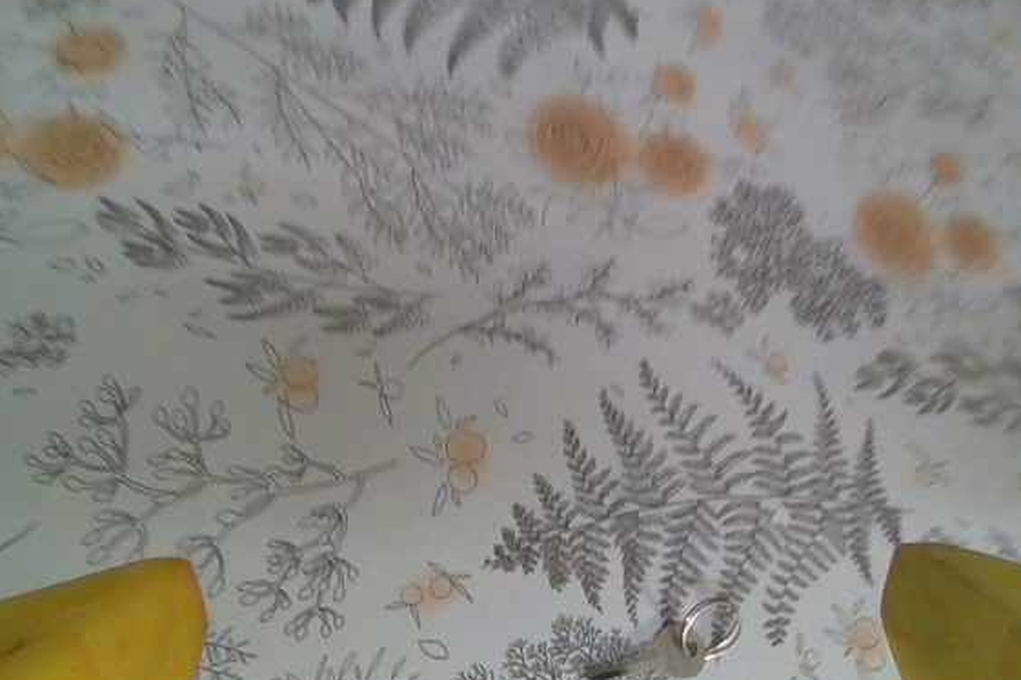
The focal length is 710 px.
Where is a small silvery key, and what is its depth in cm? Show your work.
Pixel: (674, 653)
Endpoints: (655, 635), (683, 679)
Apparent span = sqrt((683 - 655)^2 + (679 - 635)^2) = 52 px
True span ≈ 1.6 cm
Distance from the camera = focal length * true span / apparent span = 710 * 1.6 / 52 = 21.8 cm
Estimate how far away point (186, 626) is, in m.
0.09
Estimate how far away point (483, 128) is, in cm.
27.1
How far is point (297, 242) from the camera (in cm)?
23.8
